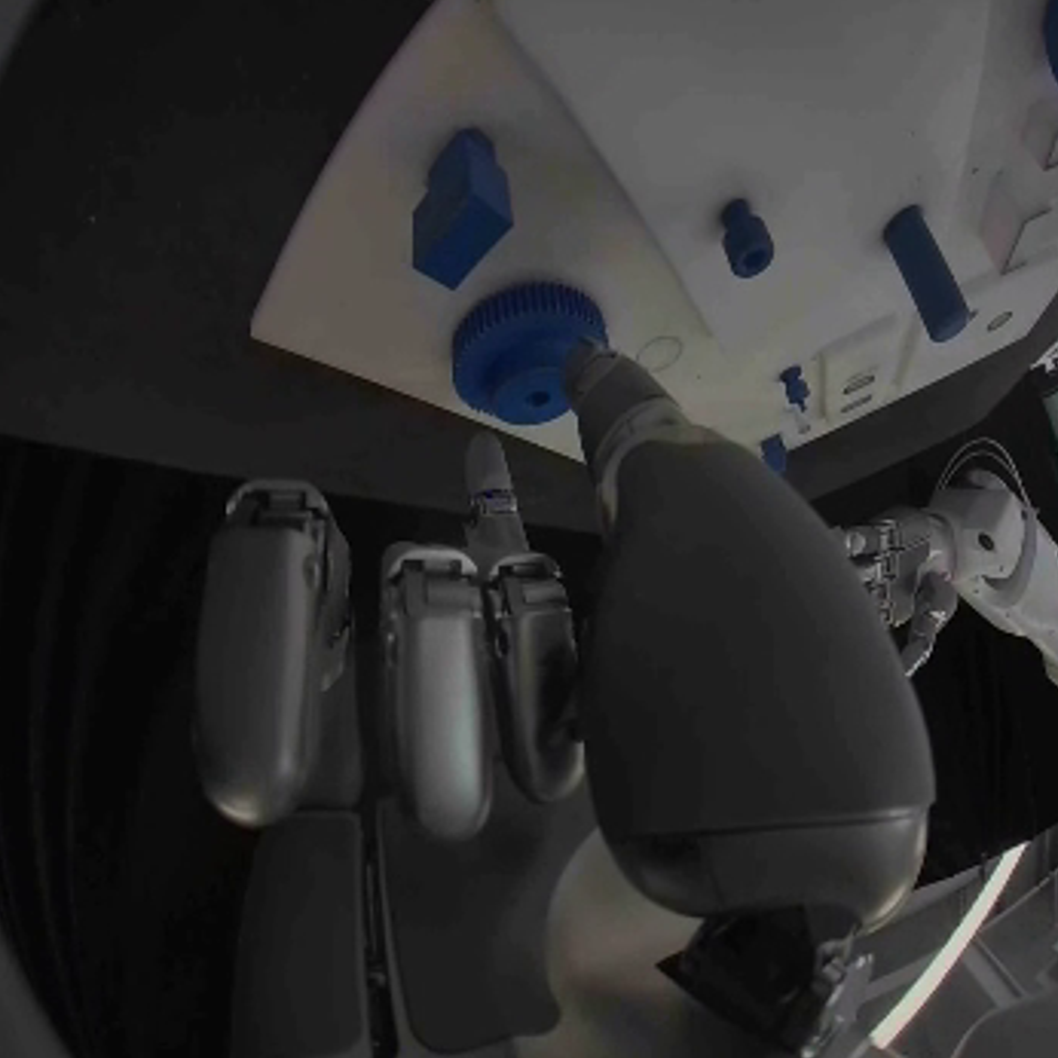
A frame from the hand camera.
(1) If a divider is placed between the blue block at pixel <466, 209> and the blue cylinder at pixel <915, 249>, on which side of it in the image does the blue block at pixel <466, 209> end up, right or left?
Solution: left
(2) Moving rightward in the image from the blue cylinder at pixel <915, 249>, is the gripper heading toward or away from the blue block at pixel <466, 209>?
Solution: away from
